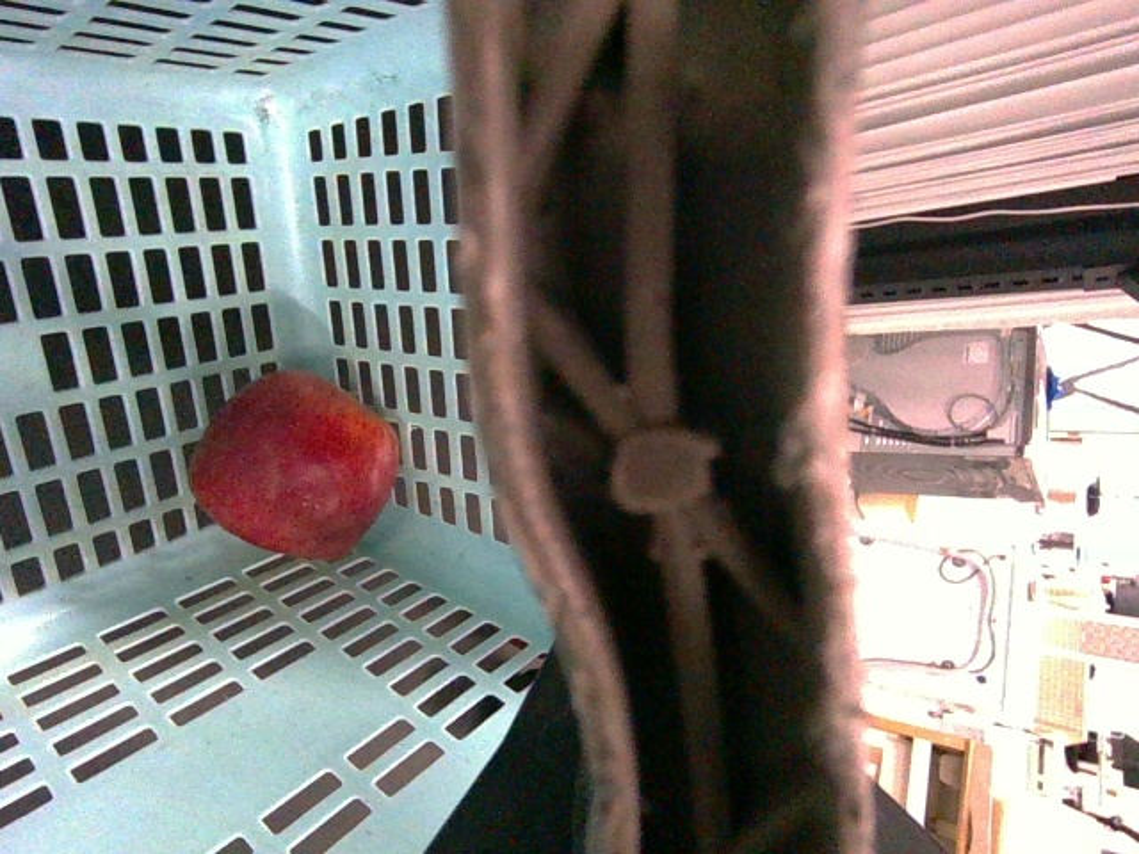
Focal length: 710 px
Query: To slide the basket located at [226, 173] to the horizontal centre of the photo, which way should it move, right or left?
Result: right
Query: Splitting the photo down the middle, which half would be wrong to throw away if the part of the basket located at [226, 173] is needed, right or left?
Result: left
Query: Nudging the apple so it sits further from the image's vertical centre line means moving it which way, right or left?
Result: left
